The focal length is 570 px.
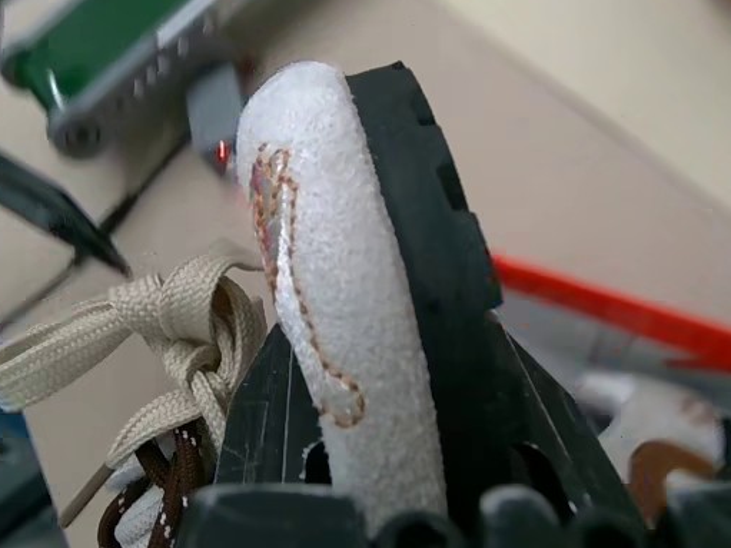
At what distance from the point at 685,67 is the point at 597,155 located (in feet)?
0.242

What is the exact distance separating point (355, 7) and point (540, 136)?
17.1cm

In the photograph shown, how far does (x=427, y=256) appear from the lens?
6.9 centimetres

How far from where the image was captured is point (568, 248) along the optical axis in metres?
0.291

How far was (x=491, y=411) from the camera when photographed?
0.220 feet

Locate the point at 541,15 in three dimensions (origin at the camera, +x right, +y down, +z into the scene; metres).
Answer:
(0.111, -0.163, 0.361)

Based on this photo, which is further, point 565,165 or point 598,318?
point 565,165

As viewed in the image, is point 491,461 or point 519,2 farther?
point 519,2

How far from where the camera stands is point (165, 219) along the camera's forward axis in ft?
1.184

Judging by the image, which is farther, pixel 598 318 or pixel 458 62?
pixel 458 62

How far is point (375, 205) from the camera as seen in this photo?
6.5 centimetres

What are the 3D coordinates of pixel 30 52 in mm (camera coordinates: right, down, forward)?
(-221, -147, 361)

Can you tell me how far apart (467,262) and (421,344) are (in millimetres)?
12

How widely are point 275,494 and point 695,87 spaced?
342 millimetres

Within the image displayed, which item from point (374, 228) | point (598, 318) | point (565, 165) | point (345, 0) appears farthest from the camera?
point (345, 0)

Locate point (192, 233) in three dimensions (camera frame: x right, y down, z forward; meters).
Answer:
(-0.108, -0.025, 0.350)

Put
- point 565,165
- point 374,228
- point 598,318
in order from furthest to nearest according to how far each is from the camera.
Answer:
point 565,165 > point 598,318 > point 374,228

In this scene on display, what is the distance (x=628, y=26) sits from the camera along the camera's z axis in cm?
34.1

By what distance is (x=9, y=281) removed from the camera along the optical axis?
36.8cm

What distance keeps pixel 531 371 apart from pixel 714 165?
0.887 ft

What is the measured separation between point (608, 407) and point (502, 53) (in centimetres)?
23.3

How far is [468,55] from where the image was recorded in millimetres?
360

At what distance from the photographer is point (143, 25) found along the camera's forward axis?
0.347 meters
